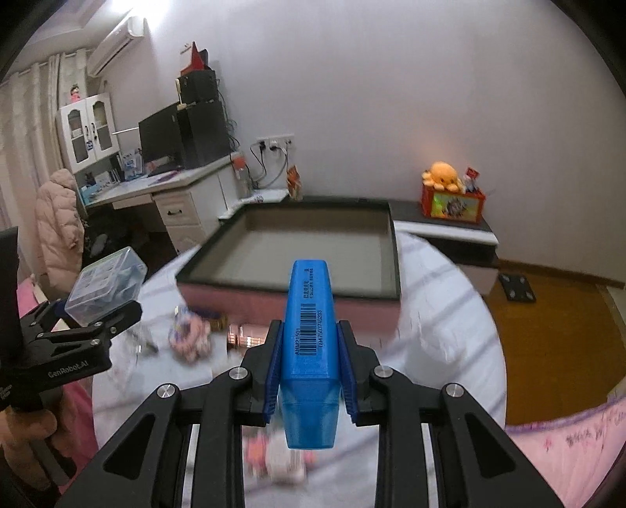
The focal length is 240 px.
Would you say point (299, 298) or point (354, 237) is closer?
point (299, 298)

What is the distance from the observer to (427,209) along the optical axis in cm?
108.6

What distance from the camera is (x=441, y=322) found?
248 mm

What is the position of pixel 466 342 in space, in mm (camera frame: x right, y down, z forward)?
(177, 83, 220)

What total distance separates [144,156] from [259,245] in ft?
5.657

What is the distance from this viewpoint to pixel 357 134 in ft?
3.784

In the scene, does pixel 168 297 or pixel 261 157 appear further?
pixel 261 157

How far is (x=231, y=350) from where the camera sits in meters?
0.225

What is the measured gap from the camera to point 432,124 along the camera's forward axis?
0.984m

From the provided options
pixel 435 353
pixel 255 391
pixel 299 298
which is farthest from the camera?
pixel 435 353

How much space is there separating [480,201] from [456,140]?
0.363 metres

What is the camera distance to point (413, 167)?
1.163 m

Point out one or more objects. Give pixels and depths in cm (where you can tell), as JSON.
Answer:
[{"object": "low cabinet", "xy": [442, 231], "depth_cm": 99.4}, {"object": "white table", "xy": [438, 313], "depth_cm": 26.0}, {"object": "dark-rimmed open tray", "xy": [391, 250]}, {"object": "orange plush toy", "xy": [442, 174], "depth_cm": 95.7}, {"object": "blue marker-like block", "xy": [311, 324], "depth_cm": 10.7}]

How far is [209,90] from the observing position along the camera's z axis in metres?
1.016

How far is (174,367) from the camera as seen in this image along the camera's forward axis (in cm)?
23.6

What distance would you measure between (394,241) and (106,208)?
213.4 centimetres

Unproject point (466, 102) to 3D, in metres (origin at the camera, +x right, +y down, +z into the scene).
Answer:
(0.831, -0.873, 0.830)

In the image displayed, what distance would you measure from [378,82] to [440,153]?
509 millimetres
